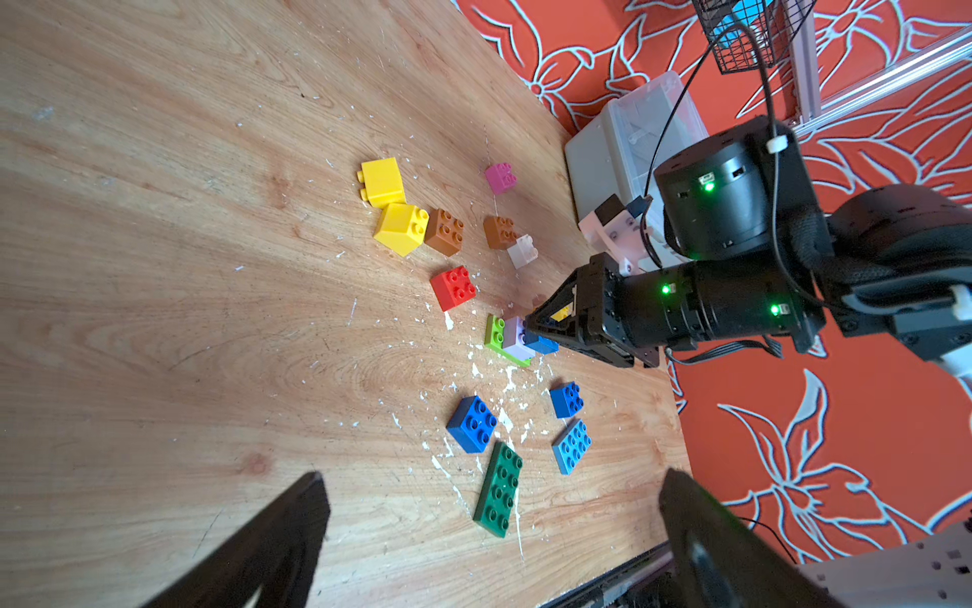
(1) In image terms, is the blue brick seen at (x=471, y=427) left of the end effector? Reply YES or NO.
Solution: YES.
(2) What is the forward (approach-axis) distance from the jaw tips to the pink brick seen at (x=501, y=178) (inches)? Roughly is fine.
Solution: 15 in.
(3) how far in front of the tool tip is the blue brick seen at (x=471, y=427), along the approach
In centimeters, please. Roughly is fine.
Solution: 14 cm.
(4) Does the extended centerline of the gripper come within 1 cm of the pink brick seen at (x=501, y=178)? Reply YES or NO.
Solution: NO.
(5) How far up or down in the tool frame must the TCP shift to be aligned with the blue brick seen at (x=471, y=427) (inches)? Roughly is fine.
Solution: Down: 5 in.
